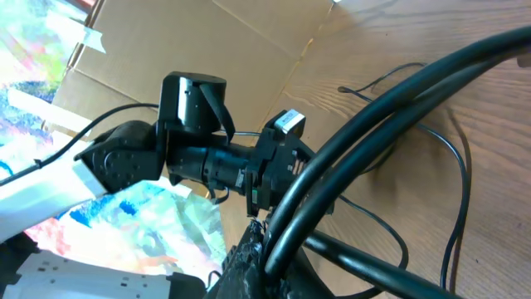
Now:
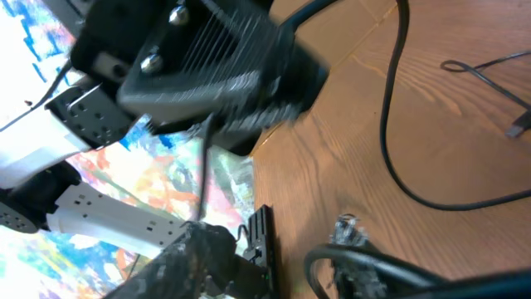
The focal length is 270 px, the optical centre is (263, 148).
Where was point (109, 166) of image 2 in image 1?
[71, 249]
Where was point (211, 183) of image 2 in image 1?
[183, 239]
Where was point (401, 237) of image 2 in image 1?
[345, 239]
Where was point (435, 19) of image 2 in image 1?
[337, 52]
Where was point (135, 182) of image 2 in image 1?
[103, 259]
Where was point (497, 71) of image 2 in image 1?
[382, 85]
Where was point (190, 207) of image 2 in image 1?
[166, 270]
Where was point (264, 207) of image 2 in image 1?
[233, 248]
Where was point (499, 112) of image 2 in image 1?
hidden
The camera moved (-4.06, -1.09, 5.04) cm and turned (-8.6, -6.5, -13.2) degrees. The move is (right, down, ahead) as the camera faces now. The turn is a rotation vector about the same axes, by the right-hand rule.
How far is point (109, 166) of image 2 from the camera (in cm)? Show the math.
In image 1: (71, 249)
Lens distortion: small
With the camera's turn undone = (71, 249) rotated by (8.6, 6.5, 13.2) degrees = (107, 162)
Disparity in y = 162 - 166 = -4 px, too small to triangulate
Depth ≈ 102.1 cm
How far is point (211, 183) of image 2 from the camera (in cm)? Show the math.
In image 1: (183, 239)
Lens distortion: small
With the camera's turn undone = (183, 239) rotated by (8.6, 6.5, 13.2) degrees = (204, 178)
Disparity in x = 204 - 211 = -7 px, too small to triangulate
Depth ≈ 107.0 cm
